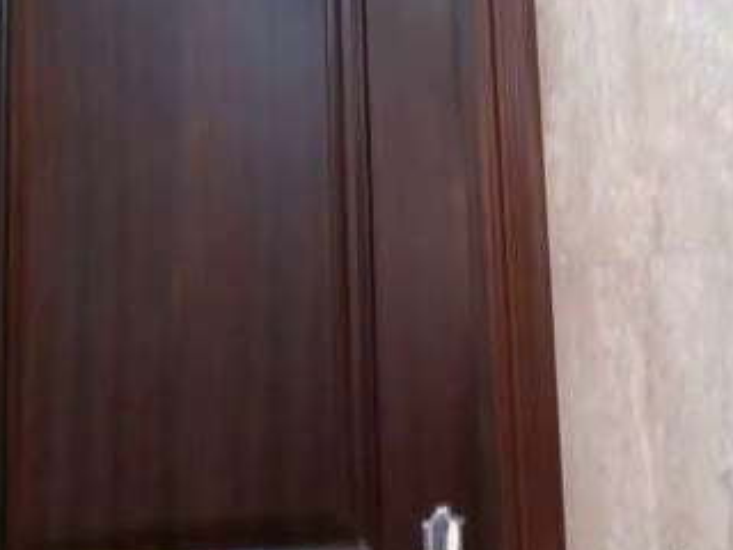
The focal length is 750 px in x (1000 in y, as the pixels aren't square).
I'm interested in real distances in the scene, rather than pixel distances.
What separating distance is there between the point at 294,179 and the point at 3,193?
0.347 metres

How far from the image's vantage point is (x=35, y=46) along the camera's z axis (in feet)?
3.111

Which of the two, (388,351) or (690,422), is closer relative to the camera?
(690,422)

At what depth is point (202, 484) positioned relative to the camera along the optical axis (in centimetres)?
84.4

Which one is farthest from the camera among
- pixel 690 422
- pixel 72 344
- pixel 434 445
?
pixel 72 344

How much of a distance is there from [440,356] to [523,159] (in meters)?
0.195

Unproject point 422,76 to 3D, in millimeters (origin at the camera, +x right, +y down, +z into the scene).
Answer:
(66, -167, 850)

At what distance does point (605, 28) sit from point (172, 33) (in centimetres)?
49.7

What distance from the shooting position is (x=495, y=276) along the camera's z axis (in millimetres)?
690

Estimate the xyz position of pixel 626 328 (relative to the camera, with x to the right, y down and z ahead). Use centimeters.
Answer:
(24.6, 3.7, 68.4)

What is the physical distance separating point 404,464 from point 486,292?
0.191m

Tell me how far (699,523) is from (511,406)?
7.53 inches

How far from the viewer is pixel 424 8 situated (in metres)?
0.859

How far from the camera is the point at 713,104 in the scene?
69.4cm

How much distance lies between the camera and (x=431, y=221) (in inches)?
32.55

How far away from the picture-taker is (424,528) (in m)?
0.780

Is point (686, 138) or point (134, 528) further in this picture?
point (134, 528)

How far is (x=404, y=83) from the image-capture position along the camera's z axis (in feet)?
2.799

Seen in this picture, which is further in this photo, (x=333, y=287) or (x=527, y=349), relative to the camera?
(x=333, y=287)

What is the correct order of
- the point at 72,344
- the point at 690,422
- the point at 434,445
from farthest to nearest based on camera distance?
the point at 72,344 → the point at 434,445 → the point at 690,422

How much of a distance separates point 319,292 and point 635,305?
0.343 metres

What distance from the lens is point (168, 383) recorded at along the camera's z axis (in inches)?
34.07

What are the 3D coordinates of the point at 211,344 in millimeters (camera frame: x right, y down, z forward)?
(-169, 59, 861)
